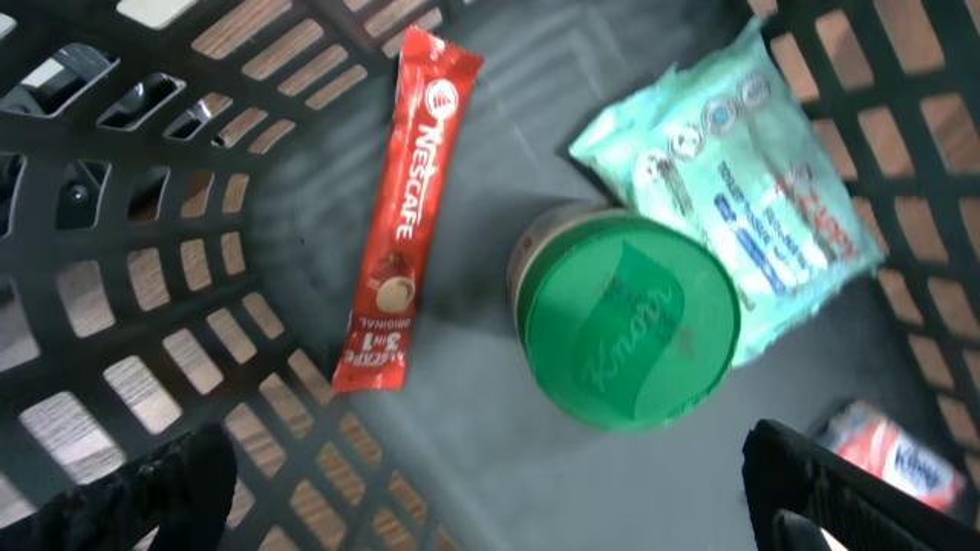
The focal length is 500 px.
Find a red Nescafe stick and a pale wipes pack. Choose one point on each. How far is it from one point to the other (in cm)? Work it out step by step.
Red Nescafe stick: pixel (401, 216), depth ≈ 20.6 cm
Pale wipes pack: pixel (751, 184), depth ≈ 19.8 cm
Difference across the image ≈ 14.2 cm
Depth difference = 20.6 - 19.8 = 0.8 cm
Straight-line distance = √(difference across the image² + depth difference²) = √(14.2² + 0.8²) = 14.2 cm
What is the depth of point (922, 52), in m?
0.14
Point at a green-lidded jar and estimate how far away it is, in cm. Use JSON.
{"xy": [627, 323], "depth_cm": 13.4}
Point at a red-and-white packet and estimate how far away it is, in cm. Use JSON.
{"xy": [896, 450], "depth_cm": 22.5}
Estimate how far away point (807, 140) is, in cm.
19.4
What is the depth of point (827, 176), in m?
0.20
